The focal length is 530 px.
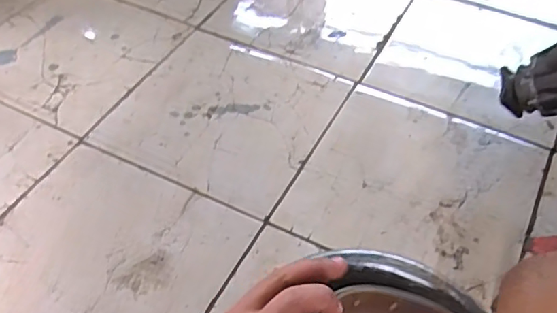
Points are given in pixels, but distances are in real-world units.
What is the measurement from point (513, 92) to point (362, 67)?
360mm

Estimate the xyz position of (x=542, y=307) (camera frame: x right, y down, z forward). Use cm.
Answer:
(15.4, 8.8, 30.3)

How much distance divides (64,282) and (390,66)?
77.3cm

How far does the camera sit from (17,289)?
80.7 cm

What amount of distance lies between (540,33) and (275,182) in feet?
2.440

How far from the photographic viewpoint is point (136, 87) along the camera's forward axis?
44.18 inches

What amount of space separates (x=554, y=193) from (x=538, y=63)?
25.1cm

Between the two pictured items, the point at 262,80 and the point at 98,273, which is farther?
the point at 262,80

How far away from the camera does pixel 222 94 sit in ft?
3.626

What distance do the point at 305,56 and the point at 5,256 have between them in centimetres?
71.3

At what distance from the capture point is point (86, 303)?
0.796 m

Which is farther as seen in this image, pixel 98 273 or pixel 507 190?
pixel 507 190

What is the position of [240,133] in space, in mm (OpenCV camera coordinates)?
(-73, -43, 1028)

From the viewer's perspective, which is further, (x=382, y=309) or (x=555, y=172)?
(x=555, y=172)

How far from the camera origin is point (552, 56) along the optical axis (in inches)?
32.53

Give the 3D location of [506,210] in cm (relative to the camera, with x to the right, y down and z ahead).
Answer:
(39.8, 9.5, 92.1)

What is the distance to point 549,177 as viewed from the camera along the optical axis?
97.4 cm

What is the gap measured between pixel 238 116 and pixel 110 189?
11.25 inches

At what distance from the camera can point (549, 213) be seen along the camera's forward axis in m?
0.922

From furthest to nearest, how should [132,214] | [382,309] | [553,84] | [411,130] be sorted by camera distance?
[411,130], [132,214], [553,84], [382,309]

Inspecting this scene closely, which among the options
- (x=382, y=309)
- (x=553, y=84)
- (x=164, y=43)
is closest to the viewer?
(x=382, y=309)

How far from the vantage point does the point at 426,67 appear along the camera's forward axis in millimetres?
1160

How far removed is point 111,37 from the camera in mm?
1212
